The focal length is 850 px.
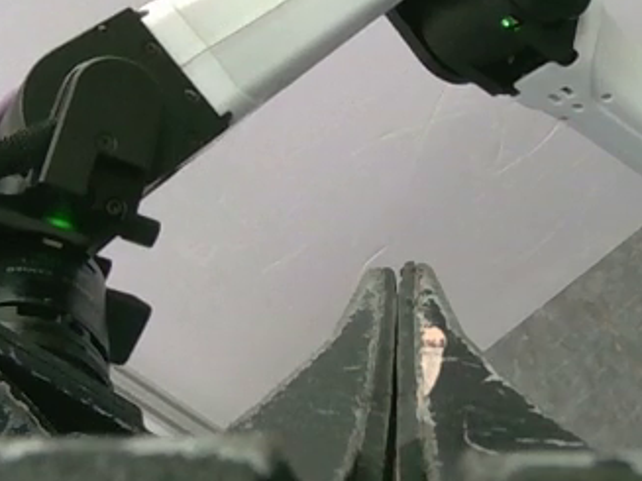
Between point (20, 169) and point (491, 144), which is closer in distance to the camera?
point (20, 169)

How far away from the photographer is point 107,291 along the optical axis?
32.0 cm

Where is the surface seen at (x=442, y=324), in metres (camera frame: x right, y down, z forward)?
(0.017, 0.011, 0.116)

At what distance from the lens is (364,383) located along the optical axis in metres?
0.094

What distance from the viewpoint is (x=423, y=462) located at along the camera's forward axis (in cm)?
6.9

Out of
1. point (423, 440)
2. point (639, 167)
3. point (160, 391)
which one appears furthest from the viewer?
point (160, 391)

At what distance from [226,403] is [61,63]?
0.893 m

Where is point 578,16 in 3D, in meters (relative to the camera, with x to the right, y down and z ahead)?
(0.135, -0.117, 0.426)

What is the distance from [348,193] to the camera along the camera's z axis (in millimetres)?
962

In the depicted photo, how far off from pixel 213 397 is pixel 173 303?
15.3 cm

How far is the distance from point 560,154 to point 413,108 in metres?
0.168

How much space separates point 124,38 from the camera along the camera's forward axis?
1.048 ft

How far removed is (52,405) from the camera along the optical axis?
0.633 feet

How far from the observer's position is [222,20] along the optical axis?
13.39 inches

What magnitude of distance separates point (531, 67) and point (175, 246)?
2.153ft

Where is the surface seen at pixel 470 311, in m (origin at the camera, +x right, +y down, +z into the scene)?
(0.182, 0.085, 1.024)

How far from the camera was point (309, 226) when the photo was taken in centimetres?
99.3

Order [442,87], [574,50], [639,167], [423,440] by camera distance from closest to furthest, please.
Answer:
[423,440]
[574,50]
[639,167]
[442,87]

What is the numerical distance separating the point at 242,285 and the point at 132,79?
0.747m

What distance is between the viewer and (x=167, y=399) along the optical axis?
3.796 feet

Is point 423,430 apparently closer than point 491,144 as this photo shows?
Yes

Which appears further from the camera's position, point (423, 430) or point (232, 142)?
point (232, 142)

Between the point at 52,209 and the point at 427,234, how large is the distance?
0.716 metres
